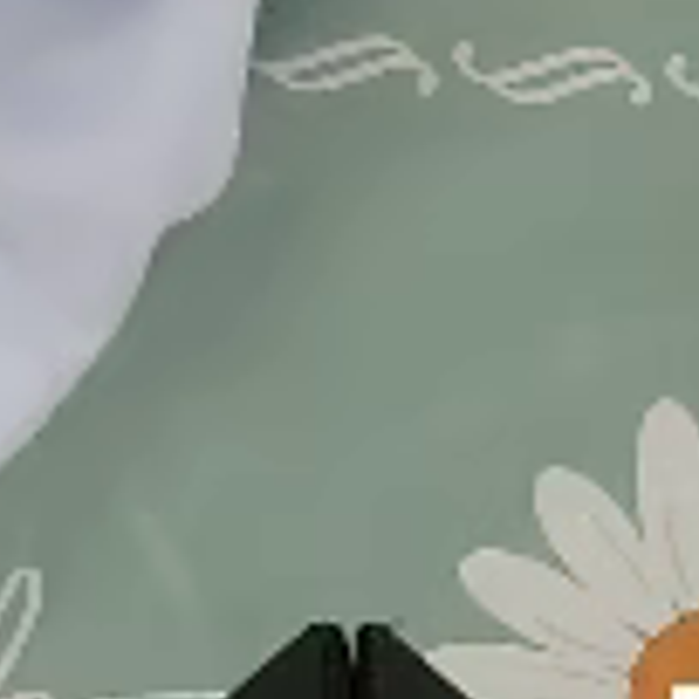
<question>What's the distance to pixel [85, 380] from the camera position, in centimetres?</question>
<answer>around 27.2cm</answer>
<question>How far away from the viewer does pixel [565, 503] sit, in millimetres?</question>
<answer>around 292mm</answer>
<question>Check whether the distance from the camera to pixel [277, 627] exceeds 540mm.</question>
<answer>no</answer>
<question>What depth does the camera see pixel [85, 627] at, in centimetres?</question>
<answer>around 28.5cm</answer>
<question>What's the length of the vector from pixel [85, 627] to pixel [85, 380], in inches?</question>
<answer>around 1.8in</answer>
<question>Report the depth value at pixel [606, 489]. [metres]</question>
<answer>around 0.292m</answer>
